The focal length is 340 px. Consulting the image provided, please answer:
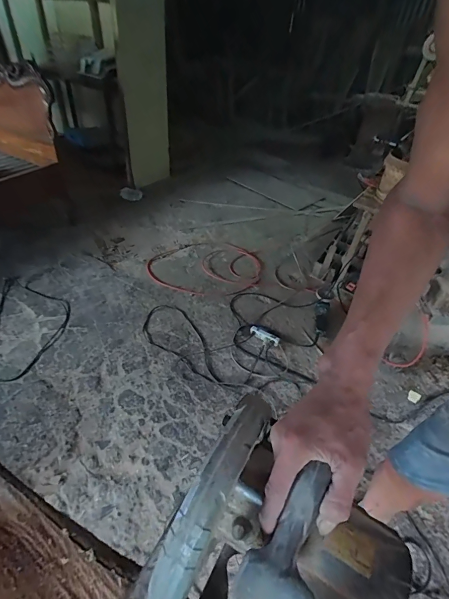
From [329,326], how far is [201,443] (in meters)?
0.847

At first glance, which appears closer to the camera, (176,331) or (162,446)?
(162,446)

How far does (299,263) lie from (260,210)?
627mm

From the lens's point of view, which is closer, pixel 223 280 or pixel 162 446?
pixel 162 446

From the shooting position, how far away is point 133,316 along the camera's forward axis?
158.6 centimetres

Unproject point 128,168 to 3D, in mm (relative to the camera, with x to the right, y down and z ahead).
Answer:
(-700, -954, 2473)

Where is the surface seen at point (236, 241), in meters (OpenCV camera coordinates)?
(0.076, -0.356, 2.091)

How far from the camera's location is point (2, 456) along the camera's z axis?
43.47 inches

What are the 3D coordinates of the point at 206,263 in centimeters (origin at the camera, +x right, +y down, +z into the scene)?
(-10.4, -20.4, 192.1)

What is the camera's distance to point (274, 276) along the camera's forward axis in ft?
6.334

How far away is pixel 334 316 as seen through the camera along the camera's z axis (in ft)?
5.596

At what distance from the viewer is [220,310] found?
1667 millimetres

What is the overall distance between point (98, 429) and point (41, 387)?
0.964 feet

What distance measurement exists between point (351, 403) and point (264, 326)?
4.217ft

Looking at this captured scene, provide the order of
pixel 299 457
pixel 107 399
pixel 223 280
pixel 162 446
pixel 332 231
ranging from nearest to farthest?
pixel 299 457 → pixel 162 446 → pixel 107 399 → pixel 223 280 → pixel 332 231

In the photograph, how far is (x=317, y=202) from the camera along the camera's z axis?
2.617m

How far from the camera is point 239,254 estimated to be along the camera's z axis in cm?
200.5

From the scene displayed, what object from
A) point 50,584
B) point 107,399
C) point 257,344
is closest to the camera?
point 50,584

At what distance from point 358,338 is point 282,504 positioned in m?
0.182

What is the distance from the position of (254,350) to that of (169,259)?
30.21 inches

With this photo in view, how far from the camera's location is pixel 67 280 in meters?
1.678

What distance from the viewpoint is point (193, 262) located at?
6.325ft

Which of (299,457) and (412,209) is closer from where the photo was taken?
(299,457)
